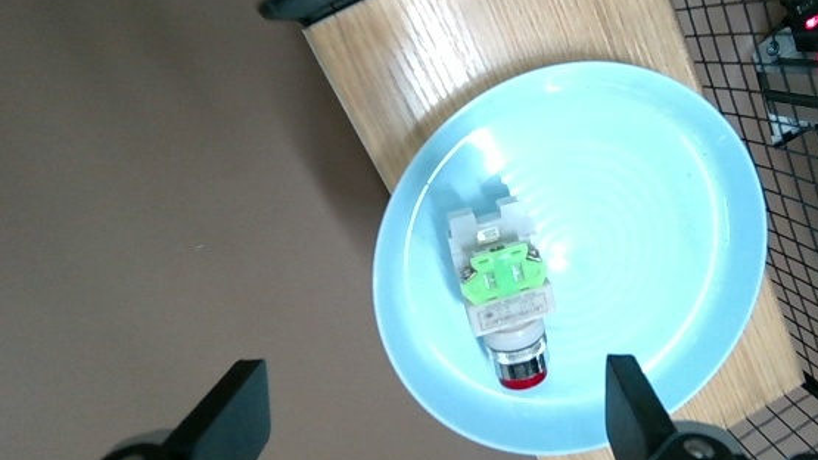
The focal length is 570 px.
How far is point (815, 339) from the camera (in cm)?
53.5
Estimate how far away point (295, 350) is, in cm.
42.6
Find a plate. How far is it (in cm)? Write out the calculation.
Location: (634, 177)
Edges: (384, 348), (752, 164)
Size in pixels = sqrt((752 - 384)**2 + (348 - 164)**2) = 411 px
True size ~ 18.6 cm
Depth = focal length * true size / size in pixels = 570 * 18.6 / 411 = 25.8 cm
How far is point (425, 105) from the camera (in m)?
0.248
